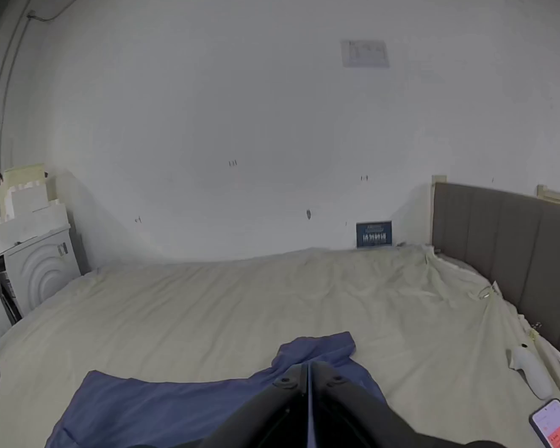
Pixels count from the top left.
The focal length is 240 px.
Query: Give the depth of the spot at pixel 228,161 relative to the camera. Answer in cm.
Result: Somewhere near 116.3 cm.
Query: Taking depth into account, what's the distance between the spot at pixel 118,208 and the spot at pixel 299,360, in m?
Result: roughly 1.497 m
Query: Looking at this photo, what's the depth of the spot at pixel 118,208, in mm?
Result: 1369 mm, roughly.
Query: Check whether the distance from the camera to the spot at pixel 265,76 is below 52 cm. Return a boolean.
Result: False
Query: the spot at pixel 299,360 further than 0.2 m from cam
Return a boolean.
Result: True
